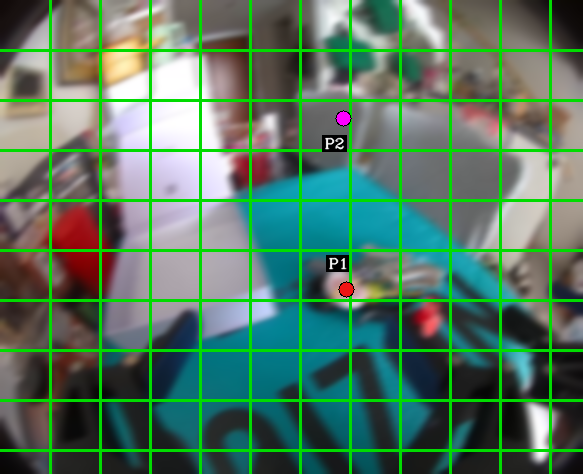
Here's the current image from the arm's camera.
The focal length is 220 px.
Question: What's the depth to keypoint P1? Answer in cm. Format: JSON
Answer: {"value_cm": 24.7}

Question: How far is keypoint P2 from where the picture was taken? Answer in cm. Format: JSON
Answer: {"value_cm": 74.4}

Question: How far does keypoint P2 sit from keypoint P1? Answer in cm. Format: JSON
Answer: {"value_cm": 75.2}

